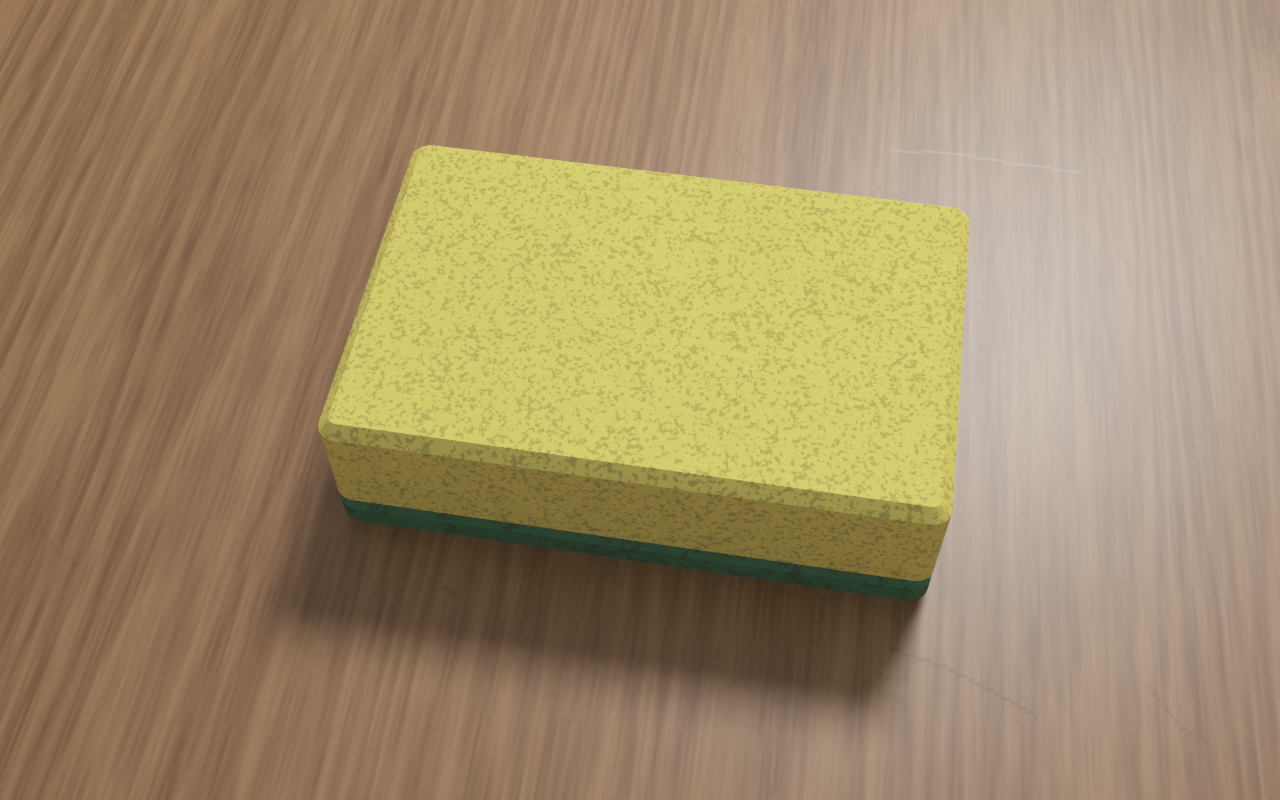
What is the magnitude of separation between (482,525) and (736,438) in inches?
1.91

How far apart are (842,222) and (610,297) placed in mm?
44

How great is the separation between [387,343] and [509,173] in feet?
0.140

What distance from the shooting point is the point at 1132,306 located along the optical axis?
0.290 metres

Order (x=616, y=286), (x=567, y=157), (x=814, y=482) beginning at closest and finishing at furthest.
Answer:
(x=814, y=482)
(x=616, y=286)
(x=567, y=157)

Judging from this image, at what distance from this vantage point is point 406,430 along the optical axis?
0.240 metres

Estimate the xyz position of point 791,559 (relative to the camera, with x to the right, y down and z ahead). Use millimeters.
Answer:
(25, 26, 248)

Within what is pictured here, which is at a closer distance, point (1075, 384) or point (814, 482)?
point (814, 482)

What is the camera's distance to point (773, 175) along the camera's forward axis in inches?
12.21

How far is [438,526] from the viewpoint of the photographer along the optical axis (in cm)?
25.9

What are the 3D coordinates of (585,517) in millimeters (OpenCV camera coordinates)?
(-9, 19, 248)

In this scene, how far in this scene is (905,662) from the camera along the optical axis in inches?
9.75

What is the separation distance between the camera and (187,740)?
0.790 ft

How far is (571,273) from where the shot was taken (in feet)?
0.849

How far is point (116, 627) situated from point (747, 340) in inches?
4.57

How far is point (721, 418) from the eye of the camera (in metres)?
0.241

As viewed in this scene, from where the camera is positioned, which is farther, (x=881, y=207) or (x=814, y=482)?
(x=881, y=207)

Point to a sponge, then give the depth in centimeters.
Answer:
[658, 371], 24.7 centimeters
